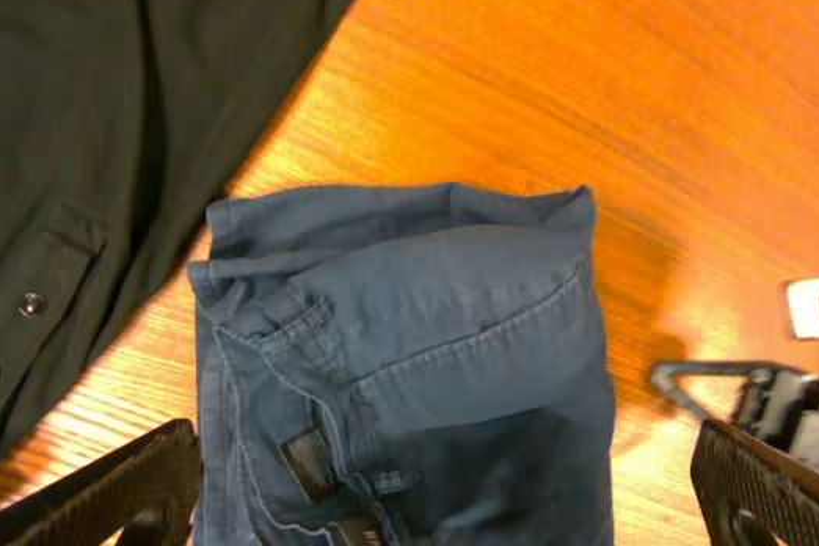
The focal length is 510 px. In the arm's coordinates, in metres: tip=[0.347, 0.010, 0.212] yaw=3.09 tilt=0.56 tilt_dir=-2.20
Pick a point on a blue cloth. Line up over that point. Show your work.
Blue cloth: at (399, 325)
Going straight down, the gripper lands at: (332, 325)
Gap right in the image ≈ 0.038 m
Gap up in the image ≈ -0.001 m
Image right, in the arm's axes = (cos(yaw), sin(yaw)) = (cos(3.09), sin(3.09)) = (-0.999, 0.052)
Image up, in the arm's axes = (-sin(yaw), cos(yaw)) = (-0.052, -0.999)
Move = gap right * image right + gap up * image up = 0.038 * (-0.999, 0.052) + (-0.001) * (-0.052, -0.999) = (-0.038, 0.003) m
Target = tip + move = (0.347, 0.010) + (-0.038, 0.003) = (0.309, 0.013) m
Length of the move = sqrt((-0.038)^2 + 0.003^2) = 0.038 m
Lined up before the move (within 0.02 m)? 0.038 >= 0.02, so no
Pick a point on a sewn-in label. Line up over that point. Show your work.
Sewn-in label: at (305, 449)
Going straight down, the gripper lands at: (332, 325)
Gap right in the image ≈ -0.014 m
Gap up in the image ≈ -0.072 m
Image right, in the arm's axes = (cos(yaw), sin(yaw)) = (cos(3.09), sin(3.09)) = (-0.999, 0.052)
Image up, in the arm's axes = (-sin(yaw), cos(yaw)) = (-0.052, -0.999)
Move = gap right * image right + gap up * image up = -0.014 * (-0.999, 0.052) + (-0.072) * (-0.052, -0.999) = (0.018, 0.071) m
Target = tip + move = (0.347, 0.010) + (0.018, 0.071) = (0.365, 0.081) m
Length of the move = sqrt(0.018^2 + 0.071^2) = 0.073 m
Lined up before the move (within 0.02 m)? 0.073 >= 0.02, so no
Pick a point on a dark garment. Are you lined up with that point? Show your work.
Dark garment: at (121, 77)
Going straight down, the gripper lands at: (332, 325)
Gap right in the image ≈ -0.109 m
Gap up in the image ≈ 0.131 m
Image right, in the arm's axes = (cos(yaw), sin(yaw)) = (cos(3.09), sin(3.09)) = (-0.999, 0.052)
Image up, in the arm's axes = (-sin(yaw), cos(yaw)) = (-0.052, -0.999)
Move = gap right * image right + gap up * image up = -0.109 * (-0.999, 0.052) + 0.131 * (-0.052, -0.999) = (0.102, -0.137) m
Target = tip + move = (0.347, 0.010) + (0.102, -0.137) = (0.449, -0.127) m
Length of the move = sqrt(0.102^2 + (-0.137)^2) = 0.171 m
Lined up (within 0.02 m)? 0.171 >= 0.02, so no
